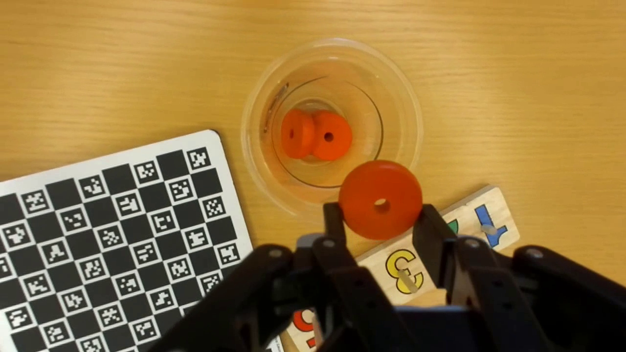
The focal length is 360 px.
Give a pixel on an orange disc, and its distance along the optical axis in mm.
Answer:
(379,181), 165 mm

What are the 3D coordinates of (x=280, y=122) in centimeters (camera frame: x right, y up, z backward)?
(-2.7, 4.4, -28.7)

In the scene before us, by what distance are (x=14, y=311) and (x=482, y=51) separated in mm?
416

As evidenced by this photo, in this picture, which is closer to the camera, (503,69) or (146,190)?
(146,190)

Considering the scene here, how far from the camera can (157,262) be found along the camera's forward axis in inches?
11.05

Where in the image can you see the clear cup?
(399, 122)

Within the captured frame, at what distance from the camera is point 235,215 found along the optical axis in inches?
11.28

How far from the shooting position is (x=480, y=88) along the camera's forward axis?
0.985ft

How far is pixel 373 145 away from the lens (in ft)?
0.977

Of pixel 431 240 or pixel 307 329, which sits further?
pixel 307 329

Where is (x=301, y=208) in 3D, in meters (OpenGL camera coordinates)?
(-0.011, -0.025, -0.298)

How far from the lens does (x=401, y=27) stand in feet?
0.938

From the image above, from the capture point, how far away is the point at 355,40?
0.931ft

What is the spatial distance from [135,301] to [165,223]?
0.066m

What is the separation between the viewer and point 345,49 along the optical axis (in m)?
0.284

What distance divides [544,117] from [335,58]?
7.37 inches

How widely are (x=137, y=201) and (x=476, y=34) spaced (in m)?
0.299

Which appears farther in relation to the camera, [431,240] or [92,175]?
[92,175]

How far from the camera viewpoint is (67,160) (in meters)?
0.275

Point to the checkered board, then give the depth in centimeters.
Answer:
[112,244], 27.3 centimeters
